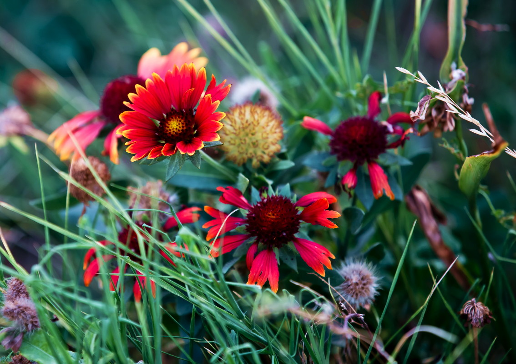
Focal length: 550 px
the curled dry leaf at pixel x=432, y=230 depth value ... 26.7cm
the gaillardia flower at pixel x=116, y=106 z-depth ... 26.6cm
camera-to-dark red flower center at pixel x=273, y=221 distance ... 21.9cm
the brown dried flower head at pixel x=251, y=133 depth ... 24.1cm
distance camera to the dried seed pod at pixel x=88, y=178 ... 26.2cm
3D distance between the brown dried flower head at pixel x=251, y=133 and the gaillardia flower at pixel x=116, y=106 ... 7.2cm
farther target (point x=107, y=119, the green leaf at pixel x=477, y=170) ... Point x=107, y=119
